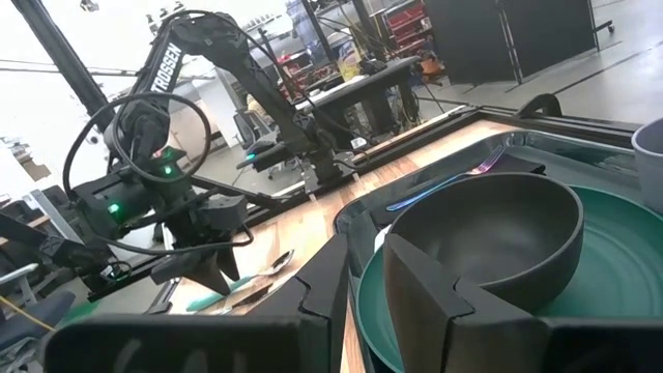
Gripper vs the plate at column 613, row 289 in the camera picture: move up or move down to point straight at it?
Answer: Down.
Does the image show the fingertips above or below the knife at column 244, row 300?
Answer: Above.
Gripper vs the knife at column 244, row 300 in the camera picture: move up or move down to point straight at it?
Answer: Down.
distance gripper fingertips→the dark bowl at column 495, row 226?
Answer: About 261 mm.
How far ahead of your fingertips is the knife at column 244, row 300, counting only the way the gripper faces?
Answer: About 302 mm.
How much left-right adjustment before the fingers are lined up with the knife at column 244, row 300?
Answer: 136 mm to the left.
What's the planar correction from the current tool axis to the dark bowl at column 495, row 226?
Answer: 146 mm to the right, 92 mm down.
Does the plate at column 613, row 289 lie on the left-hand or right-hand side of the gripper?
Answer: Right.
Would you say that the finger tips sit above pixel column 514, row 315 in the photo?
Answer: Yes.
